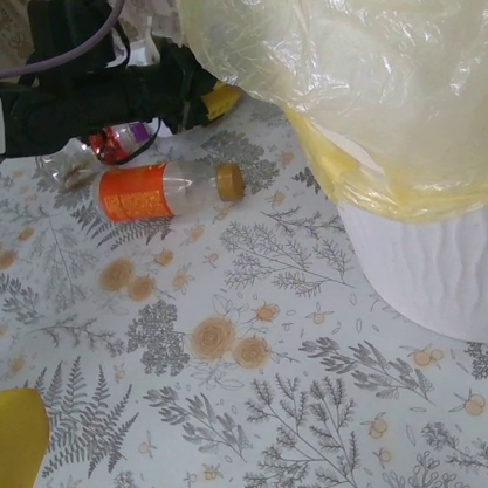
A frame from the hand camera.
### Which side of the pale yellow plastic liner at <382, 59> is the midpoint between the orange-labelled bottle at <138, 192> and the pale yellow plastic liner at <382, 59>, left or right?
left

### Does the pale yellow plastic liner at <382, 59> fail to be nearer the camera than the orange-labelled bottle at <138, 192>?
no

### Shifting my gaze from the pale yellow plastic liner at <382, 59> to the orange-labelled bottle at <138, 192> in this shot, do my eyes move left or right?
left

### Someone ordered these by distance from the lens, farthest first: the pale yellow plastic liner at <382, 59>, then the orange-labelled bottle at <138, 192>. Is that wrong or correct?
wrong

